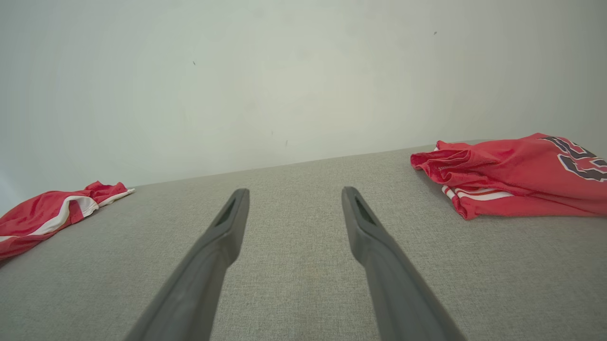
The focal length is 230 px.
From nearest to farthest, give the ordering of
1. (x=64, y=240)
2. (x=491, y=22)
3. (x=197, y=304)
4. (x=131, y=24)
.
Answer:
1. (x=197, y=304)
2. (x=64, y=240)
3. (x=491, y=22)
4. (x=131, y=24)

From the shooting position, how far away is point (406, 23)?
49.9 centimetres

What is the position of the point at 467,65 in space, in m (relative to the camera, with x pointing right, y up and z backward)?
(0.378, 0.281, -0.519)

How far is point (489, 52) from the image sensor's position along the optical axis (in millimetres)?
503

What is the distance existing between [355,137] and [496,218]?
41.7 centimetres

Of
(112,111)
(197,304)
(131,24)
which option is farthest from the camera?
(112,111)

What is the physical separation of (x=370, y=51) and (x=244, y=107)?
0.340 m

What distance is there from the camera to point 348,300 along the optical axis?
0.202 m

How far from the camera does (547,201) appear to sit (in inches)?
9.51

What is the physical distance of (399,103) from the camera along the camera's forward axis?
574mm

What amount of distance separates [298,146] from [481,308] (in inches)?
21.44

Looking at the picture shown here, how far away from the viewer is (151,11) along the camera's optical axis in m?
0.546

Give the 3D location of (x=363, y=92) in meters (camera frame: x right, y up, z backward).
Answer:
(0.149, 0.237, -0.571)

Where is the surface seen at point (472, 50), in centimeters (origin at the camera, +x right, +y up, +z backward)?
(38.1, 30.8, -50.5)

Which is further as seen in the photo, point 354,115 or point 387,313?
point 354,115

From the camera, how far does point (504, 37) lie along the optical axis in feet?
1.594

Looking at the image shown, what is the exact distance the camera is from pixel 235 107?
625 millimetres

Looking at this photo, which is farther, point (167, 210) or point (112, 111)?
point (112, 111)

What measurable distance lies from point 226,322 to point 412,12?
651 millimetres

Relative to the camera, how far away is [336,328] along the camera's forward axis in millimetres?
186

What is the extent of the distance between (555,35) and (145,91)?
100.8cm

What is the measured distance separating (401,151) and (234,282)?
381mm

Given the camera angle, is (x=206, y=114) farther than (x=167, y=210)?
Yes
